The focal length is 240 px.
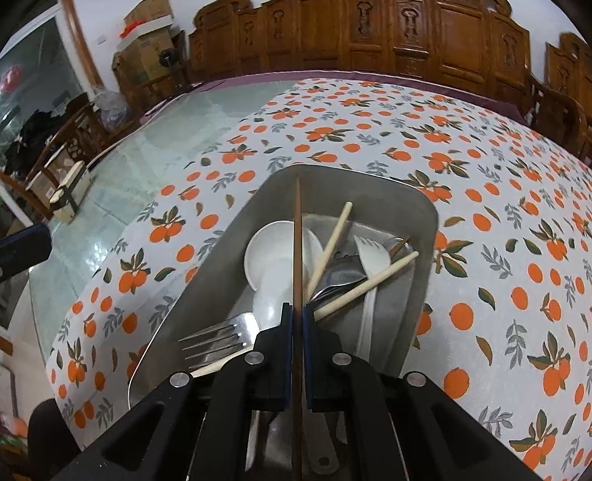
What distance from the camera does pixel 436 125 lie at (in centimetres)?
29.8

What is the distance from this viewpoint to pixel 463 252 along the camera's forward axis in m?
0.166

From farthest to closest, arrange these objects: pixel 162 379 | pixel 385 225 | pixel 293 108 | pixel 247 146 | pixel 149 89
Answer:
pixel 149 89 > pixel 293 108 > pixel 247 146 > pixel 385 225 > pixel 162 379

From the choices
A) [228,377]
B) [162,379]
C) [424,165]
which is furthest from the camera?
[424,165]

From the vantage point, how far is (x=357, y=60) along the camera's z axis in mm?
894

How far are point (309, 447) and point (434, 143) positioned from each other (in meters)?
0.352

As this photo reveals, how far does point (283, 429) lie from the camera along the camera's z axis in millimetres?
113

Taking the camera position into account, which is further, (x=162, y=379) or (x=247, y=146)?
(x=247, y=146)

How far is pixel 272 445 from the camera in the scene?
107 mm

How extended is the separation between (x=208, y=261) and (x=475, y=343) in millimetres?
190

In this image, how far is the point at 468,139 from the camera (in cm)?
27.0

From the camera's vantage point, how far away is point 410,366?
125mm

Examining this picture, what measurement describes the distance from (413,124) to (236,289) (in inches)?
13.38

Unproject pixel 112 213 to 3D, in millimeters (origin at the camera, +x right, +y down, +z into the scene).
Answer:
(-309, -50, 316)

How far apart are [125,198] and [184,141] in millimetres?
166

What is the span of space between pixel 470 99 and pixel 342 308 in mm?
1023

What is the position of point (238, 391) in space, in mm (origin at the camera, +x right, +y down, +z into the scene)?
(-17, 45, 60)

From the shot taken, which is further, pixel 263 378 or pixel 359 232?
pixel 359 232

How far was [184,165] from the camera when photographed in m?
0.340

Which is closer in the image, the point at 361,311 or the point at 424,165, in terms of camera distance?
the point at 361,311

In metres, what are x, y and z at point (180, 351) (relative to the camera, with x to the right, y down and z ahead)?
(-0.073, 0.069, 0.126)

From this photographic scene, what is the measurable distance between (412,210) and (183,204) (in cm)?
24.7

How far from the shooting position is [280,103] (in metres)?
0.420
